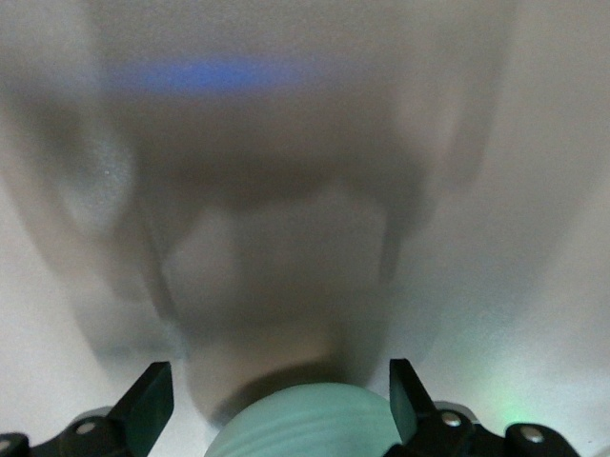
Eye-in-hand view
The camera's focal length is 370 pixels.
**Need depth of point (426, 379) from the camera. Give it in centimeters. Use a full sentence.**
Measured from the camera, point (426, 379) is 23.2 cm away.

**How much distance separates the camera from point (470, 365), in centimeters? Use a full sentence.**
The z-distance from the camera to point (470, 365) is 23.3 cm.

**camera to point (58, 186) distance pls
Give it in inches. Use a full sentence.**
The camera is separated from point (58, 186) by 4.3 in.

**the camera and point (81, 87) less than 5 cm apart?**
no

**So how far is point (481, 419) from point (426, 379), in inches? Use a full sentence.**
The straight-line distance between point (481, 419) and point (426, 379) is 4.0 in.

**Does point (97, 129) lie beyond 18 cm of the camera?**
no

